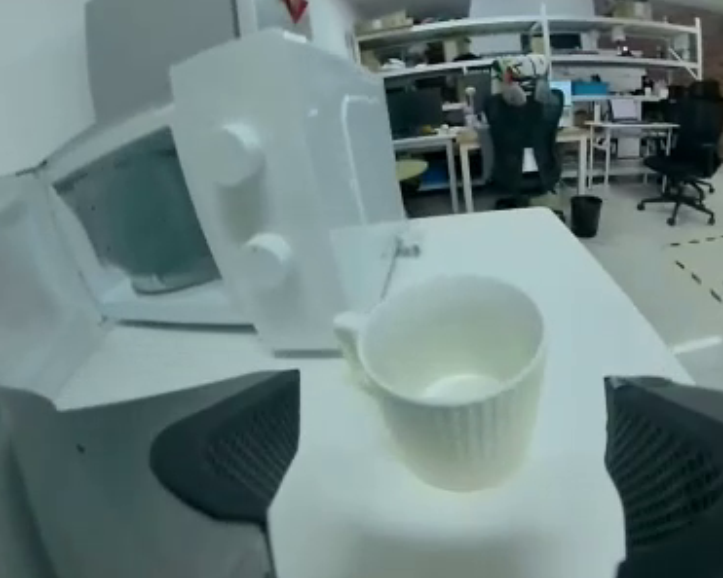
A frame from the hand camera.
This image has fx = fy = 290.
Q: which is nearer, the white ribbed cup near (451, 378) or the spot at (632, 222)
A: white ribbed cup near (451, 378)
Q: What is the Euclidean distance between the spot at (612, 359) and the white ribbed cup near (451, 378) (centimetres)? Number only.
A: 12.2
Q: The spot at (199, 370) vs the spot at (612, 359): is the first one nearer the camera? (Y/N)
A: N.
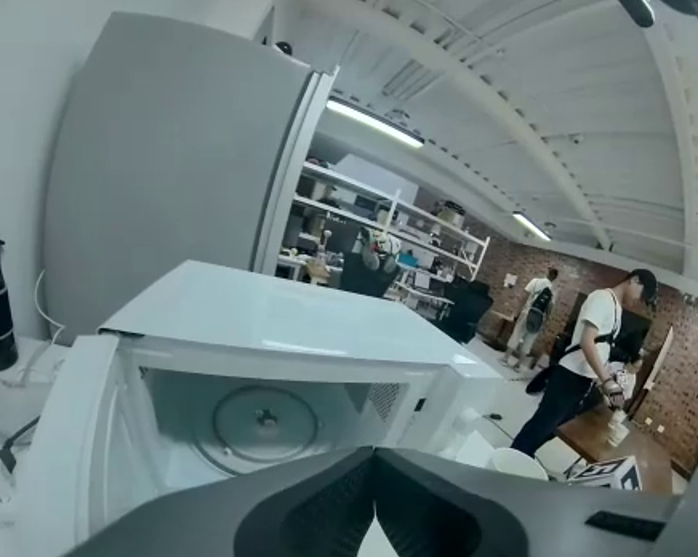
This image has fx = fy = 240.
Q: which is nearer, the spot at (551, 418) or the spot at (320, 239)
A: spot at (551, 418)
Q: What is the Euclidean distance between the spot at (300, 268) and the spot at (208, 218) (centimetres)? Number only.
A: 213.0
Q: The spot at (208, 218) vs the spot at (300, 268): is the first one nearer the camera? (Y/N)
A: Y.
